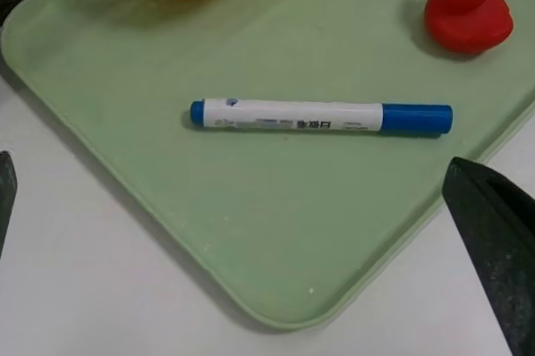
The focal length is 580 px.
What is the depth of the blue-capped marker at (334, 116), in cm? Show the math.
Physical size ≈ 14.3 cm
Endpoints: (190, 112), (452, 120)
Size in the image = sqrt((452 - 190)^2 + (120 - 112)^2) = 262 px
Distance = focal length * physical size / size in the image = 580 * 14.3 / 262 = 31.7 cm
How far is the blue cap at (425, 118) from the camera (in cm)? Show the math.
Physical size ≈ 3.7 cm
Endpoints: (382, 118), (452, 119)
Size in the image = sqrt((452 - 382)^2 + (119 - 118)^2) = 70 px
Distance = focal length * physical size / size in the image = 580 * 3.7 / 70 = 30.7 cm
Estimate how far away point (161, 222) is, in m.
0.31
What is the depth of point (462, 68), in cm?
33.7
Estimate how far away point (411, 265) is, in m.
0.30
